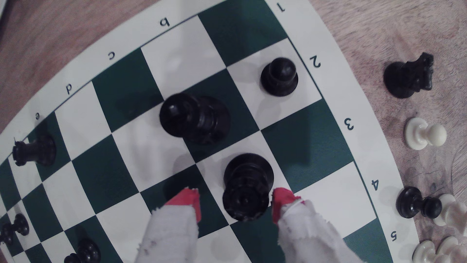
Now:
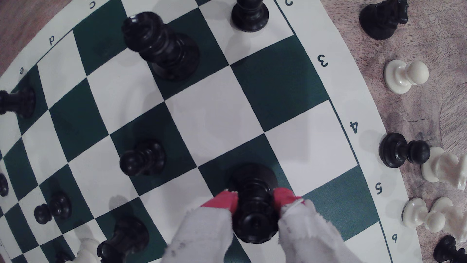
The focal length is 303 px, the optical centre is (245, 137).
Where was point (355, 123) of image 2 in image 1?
[376, 181]
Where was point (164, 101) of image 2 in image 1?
[195, 163]
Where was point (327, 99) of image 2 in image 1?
[352, 161]
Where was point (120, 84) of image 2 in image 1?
[149, 144]
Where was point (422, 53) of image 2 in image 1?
[440, 107]
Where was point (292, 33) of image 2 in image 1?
[321, 97]
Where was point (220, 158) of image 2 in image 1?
hidden
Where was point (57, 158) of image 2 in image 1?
[83, 208]
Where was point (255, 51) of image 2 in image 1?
[284, 116]
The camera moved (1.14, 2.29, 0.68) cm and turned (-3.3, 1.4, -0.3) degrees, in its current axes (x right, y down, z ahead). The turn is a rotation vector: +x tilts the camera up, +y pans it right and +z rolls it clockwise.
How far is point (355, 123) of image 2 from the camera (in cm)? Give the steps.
Same point in image 1: (376, 181)
Lens distortion: too large to triangulate
Estimated depth ≈ 14.4 cm
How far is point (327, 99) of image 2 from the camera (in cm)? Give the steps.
Same point in image 1: (352, 161)
Lens distortion: too large to triangulate
Estimated depth ≈ 14.4 cm
